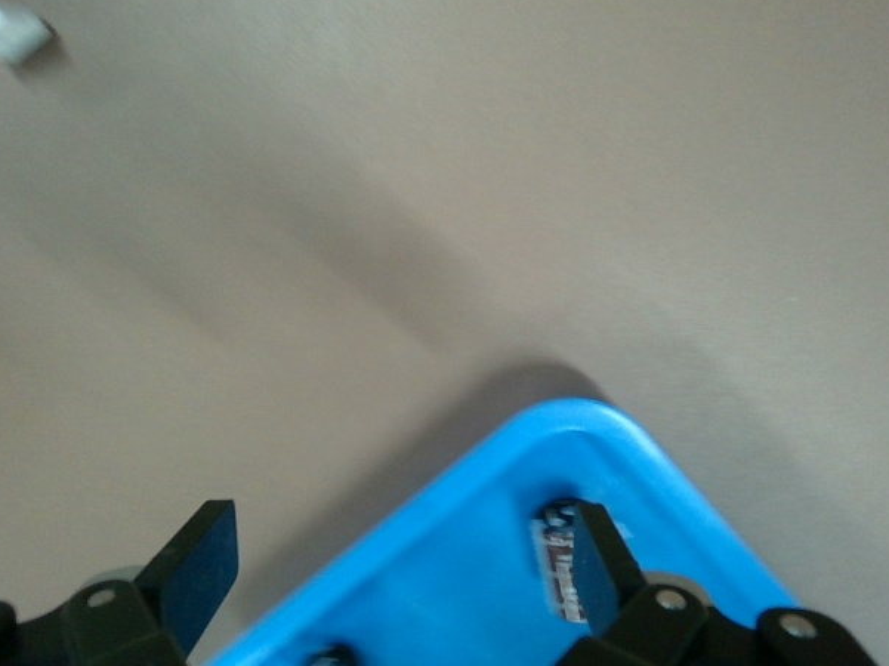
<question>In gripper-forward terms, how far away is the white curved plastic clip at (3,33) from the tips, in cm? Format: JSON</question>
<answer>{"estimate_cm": 7.8}</answer>
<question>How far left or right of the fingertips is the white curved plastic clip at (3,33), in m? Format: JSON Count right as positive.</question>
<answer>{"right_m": -0.164}</answer>
